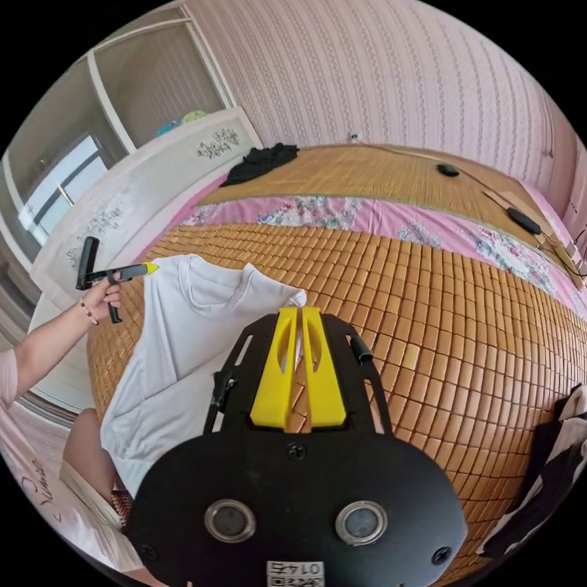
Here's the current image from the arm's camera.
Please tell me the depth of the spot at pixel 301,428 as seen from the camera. 21.0 centimeters from the camera.
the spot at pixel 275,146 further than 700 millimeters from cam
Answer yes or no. yes
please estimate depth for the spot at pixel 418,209 41.9 centimeters from the camera.
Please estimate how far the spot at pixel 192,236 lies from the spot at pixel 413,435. 90.5 centimeters
